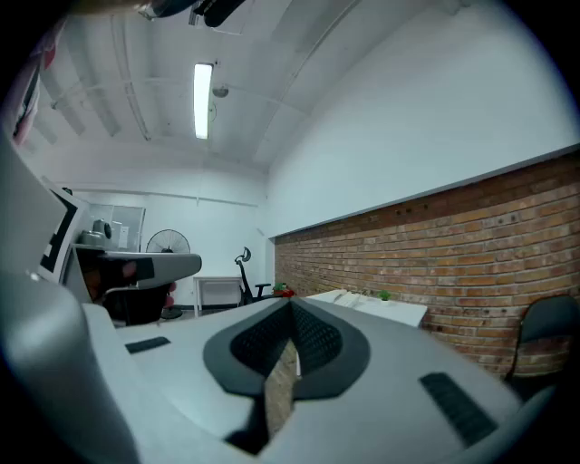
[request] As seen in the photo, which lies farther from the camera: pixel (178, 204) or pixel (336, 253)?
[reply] Pixel (178, 204).
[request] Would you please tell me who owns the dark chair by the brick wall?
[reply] I'm sorry, but the photo can't show who owns that chair.
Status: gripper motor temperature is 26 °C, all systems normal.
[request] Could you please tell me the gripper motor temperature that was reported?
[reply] The reported gripper motor temperature is 26 °C.
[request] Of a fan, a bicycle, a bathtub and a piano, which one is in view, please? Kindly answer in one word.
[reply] Fan
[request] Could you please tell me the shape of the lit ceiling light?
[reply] Long and rectangular
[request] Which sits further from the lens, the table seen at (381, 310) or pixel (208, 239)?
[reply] Pixel (208, 239).
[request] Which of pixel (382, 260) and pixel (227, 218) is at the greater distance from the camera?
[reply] Pixel (227, 218).
